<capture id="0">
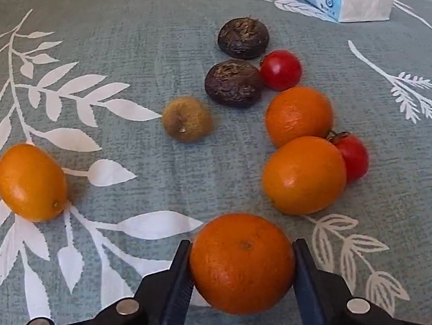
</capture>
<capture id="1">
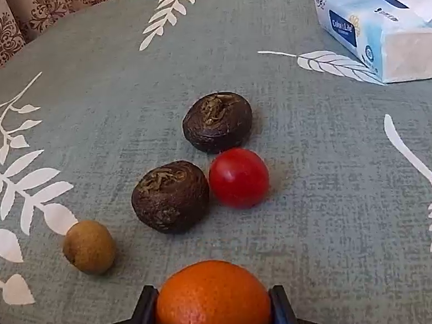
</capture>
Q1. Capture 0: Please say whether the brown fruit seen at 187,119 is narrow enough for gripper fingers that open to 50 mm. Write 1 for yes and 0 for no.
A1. 1

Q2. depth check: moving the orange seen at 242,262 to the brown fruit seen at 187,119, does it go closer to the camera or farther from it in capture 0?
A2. farther

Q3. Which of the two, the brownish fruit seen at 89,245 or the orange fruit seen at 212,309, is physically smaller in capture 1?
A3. the brownish fruit

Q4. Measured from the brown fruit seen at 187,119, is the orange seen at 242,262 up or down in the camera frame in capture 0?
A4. down

